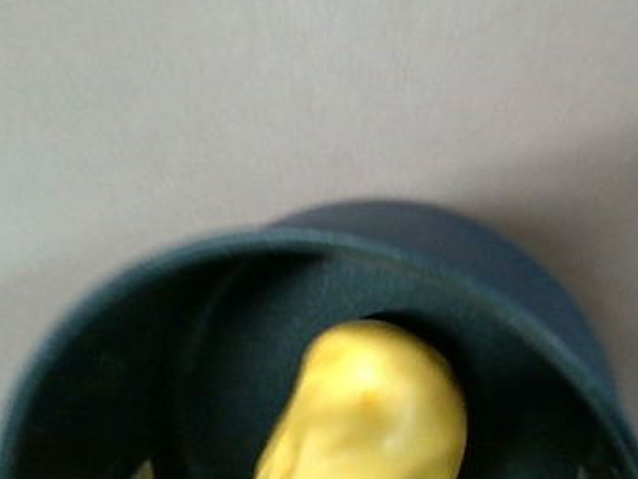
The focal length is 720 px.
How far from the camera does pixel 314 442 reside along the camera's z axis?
0.19 metres

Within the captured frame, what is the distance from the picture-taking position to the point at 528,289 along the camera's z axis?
0.20 m

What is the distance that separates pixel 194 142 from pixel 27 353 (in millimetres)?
113

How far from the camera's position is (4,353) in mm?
306

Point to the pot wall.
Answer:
(566, 310)

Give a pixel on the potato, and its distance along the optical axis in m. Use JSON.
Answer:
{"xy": [360, 465], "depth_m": 0.190}

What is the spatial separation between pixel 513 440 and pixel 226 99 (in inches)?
5.80

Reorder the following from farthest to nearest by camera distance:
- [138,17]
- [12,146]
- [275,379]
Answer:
[12,146], [138,17], [275,379]

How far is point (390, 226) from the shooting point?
21.1 centimetres

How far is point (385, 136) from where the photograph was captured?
239 millimetres

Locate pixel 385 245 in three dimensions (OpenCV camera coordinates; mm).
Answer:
(16, 1, 174)

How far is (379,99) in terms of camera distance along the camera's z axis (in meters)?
0.24

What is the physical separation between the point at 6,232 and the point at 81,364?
11.3cm

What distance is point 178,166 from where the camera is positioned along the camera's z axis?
26.5cm

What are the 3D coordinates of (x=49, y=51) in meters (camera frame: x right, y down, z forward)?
(-0.096, -0.068, 0.273)

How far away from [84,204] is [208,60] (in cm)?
7.3

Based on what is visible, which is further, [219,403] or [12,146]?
[12,146]

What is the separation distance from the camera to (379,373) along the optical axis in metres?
0.19

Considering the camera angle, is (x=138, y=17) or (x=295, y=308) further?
(x=138, y=17)
